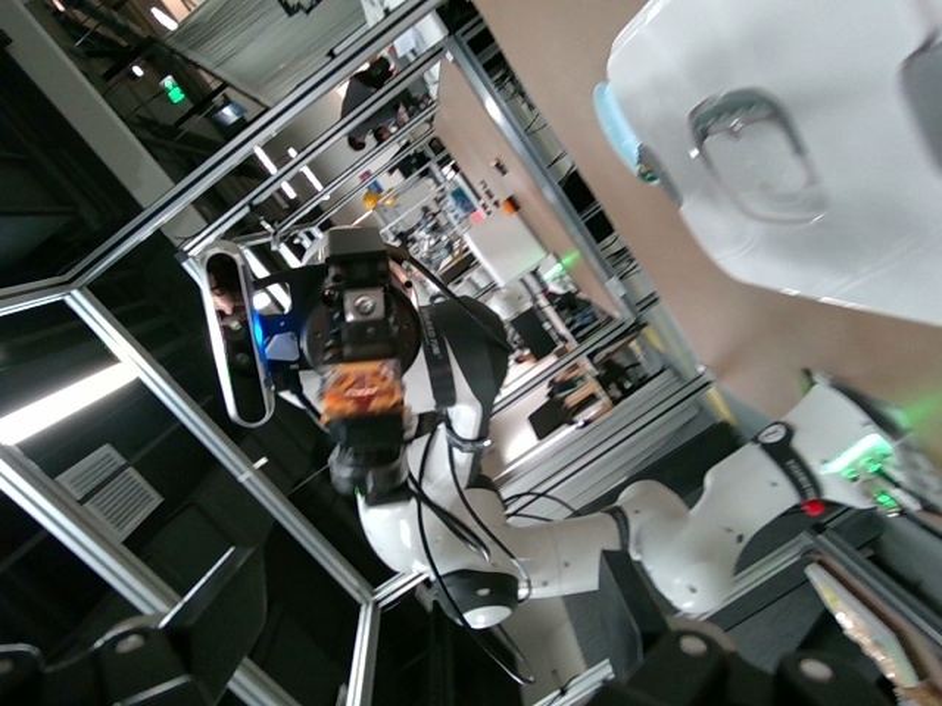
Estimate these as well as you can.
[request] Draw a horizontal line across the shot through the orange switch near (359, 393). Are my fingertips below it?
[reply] yes
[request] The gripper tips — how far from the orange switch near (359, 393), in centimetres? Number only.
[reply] 18.3
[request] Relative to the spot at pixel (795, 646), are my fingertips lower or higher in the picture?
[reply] higher
